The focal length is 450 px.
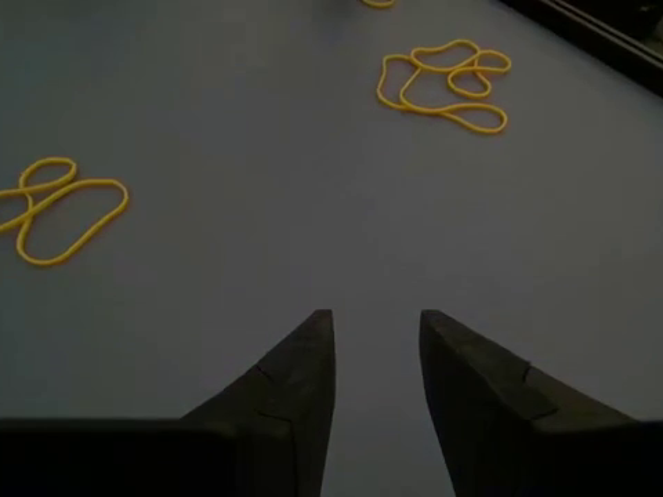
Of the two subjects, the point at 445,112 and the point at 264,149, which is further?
the point at 445,112

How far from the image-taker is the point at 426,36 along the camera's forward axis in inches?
15.93

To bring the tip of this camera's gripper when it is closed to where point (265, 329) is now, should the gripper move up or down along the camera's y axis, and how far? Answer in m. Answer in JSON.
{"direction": "down", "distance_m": 0.022}

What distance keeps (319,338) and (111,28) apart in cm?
40.7

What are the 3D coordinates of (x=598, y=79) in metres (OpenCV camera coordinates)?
(0.229, -0.145, 0.379)

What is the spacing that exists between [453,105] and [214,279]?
8.76 inches

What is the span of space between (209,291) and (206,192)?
73 mm

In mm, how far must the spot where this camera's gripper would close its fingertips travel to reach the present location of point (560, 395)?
49

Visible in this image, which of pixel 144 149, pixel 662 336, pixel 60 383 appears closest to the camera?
pixel 60 383

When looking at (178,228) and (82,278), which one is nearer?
(82,278)

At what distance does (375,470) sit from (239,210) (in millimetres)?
163

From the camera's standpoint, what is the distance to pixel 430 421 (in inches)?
8.19

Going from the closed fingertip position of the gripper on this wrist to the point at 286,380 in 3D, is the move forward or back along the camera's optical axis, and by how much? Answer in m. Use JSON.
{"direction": "back", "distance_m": 0.040}

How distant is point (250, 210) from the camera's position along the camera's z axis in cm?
27.6

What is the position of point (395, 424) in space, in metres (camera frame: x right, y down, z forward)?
(0.030, 0.081, 0.206)

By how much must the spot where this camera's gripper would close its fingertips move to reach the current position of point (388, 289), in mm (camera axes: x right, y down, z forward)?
(20, 3, 140)

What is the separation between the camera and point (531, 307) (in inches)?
9.71

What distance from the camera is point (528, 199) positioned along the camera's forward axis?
294mm

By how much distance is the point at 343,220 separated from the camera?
276 millimetres

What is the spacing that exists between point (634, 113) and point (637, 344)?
21.4 cm

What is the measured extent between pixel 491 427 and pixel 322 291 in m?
0.179

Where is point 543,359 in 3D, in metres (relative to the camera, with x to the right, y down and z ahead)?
(0.109, 0.057, 0.229)

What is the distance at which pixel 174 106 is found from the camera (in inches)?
12.98

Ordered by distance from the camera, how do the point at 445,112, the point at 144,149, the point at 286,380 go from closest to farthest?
the point at 286,380 → the point at 144,149 → the point at 445,112

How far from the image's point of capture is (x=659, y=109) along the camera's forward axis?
0.359m

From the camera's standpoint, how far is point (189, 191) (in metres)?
0.283

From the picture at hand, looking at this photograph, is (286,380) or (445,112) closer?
(286,380)
